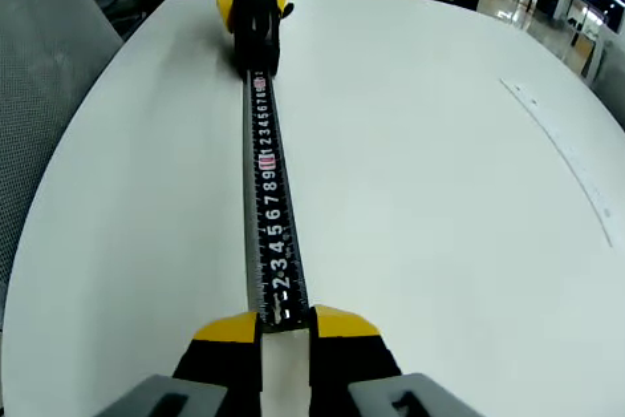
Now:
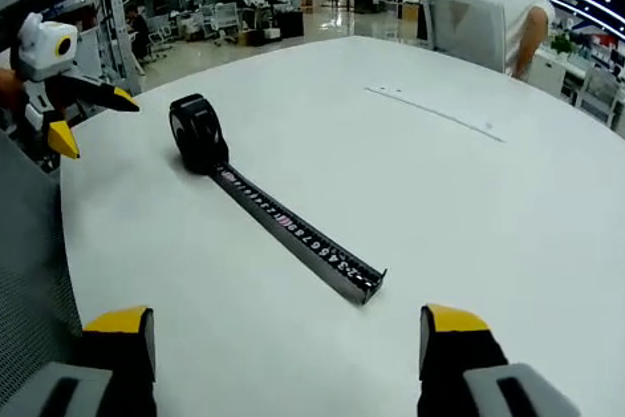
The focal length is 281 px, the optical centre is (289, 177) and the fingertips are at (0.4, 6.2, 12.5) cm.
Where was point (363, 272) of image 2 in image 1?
[293, 293]
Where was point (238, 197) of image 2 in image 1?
[247, 109]
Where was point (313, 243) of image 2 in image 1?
[272, 210]
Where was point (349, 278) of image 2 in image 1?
[269, 287]
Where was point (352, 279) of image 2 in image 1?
[271, 290]
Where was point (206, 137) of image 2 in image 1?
[258, 32]
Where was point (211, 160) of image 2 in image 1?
[256, 62]
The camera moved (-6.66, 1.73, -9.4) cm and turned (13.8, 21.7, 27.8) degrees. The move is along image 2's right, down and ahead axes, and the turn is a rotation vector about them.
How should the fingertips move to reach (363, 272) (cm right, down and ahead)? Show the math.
Same point in image 1: (293, 293)
Lens distortion: small
Corrected for the turn = (293, 293) rotated by (-13.8, -21.7, -27.8) degrees = (263, 395)
Disparity in y = 395 − 272 = 123 px
Pixels from centre = 395 − 177 = 218 px
Depth = (focal length × move down − pixels from centre × move ahead) ÷ disparity = (281 × 1.73 − 218 × (-9.4)) ÷ 123 = (486.13 − (-2049.2)) ÷ 123 = 2535.33 ÷ 123 = 20.6 cm
Right of the camera ≈ 5.8 cm
Down from the camera ≈ 7.5 cm
Offset = (right, down, depth) − fingertips = (5.8, 7.5, 20.6) − (0.4, 6.2, 12.5) = (5.4, 1.3, 8.1) cm
Would the fingertips close on that exact spot? no
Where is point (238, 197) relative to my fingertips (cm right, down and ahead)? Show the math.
Same point in image 1: (247, 109)
Lens distortion: small
Corrected for the turn = (247, 109) rotated by (-13.8, -21.7, -27.8) degrees = (116, 230)
Disparity in x = 116 − 238 = -122 px
Pixels from centre = 116 − 289 = -173 px
Depth = (focal length × move right − pixels from centre × move ahead) ÷ disparity = (281 × (-6.66) − (-173) × (-9.4)) ÷ (-122) = (-1871.46 − 1626.2) ÷ (-122) = -3497.66 ÷ (-122) = 28.7 cm
Right of the camera = (x − centre x) × depth ÷ focal length = (238 − 289) × 28.7 ÷ 281 = -5.2 cm
Down from the camera = (y − centre y) × depth ÷ focal length = (197 − 177) × 28.7 ÷ 281 = 2.0 cm
Offset = (right, down, depth) − fingertips = (-5.2, 2.0, 28.7) − (0.4, 6.2, 12.5) = (-5.6, -4.2, 16.2) cm
Would the fingertips close on that exact spot? no
